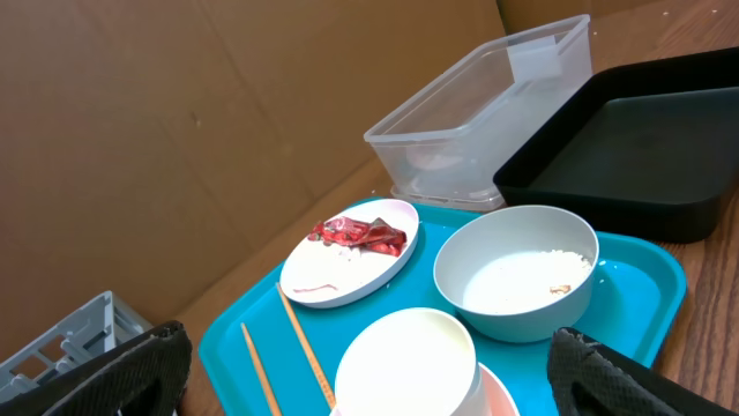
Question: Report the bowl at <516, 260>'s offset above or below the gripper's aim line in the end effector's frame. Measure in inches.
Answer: 4.4 inches down

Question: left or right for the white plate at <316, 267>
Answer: left

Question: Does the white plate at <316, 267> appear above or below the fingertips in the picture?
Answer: above

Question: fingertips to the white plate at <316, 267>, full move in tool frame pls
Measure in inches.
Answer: 2.7 inches to the left, 7.9 inches down, 12.6 inches forward

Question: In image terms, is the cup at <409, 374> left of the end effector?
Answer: no

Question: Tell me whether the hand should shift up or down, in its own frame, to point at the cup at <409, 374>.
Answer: down

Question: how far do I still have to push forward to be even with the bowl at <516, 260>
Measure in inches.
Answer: 8.0 inches

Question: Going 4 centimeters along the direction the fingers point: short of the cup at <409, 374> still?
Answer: yes

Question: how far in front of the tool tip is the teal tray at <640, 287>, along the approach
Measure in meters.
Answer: 0.144 meters

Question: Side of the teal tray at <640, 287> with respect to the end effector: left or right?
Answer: right

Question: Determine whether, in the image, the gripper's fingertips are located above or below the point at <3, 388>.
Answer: above

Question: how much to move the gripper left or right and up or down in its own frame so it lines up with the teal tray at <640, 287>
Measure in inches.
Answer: 7.6 inches to the right, 3.7 inches down

